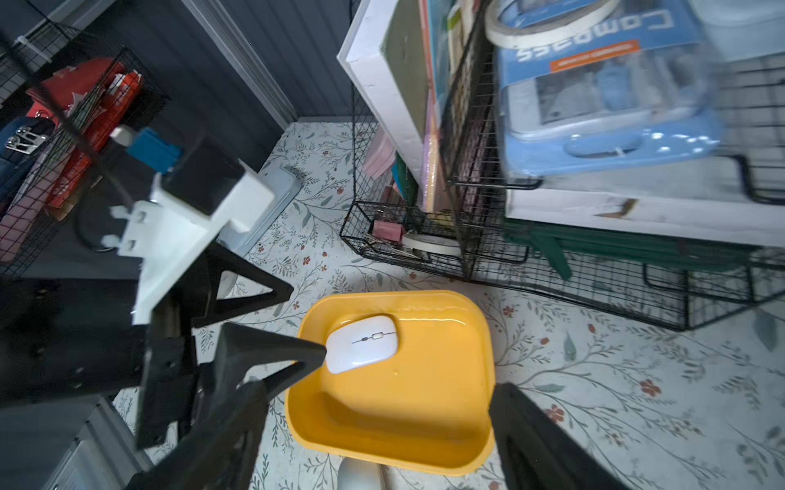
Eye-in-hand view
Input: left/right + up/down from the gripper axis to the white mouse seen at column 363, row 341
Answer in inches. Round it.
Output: Left 1 inch and down 8 inches
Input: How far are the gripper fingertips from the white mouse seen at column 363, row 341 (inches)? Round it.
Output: 11 inches
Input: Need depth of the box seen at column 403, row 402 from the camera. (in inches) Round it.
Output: 14 inches
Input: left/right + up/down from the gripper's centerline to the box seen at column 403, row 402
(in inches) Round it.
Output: Right 1 inch; down 9 inches
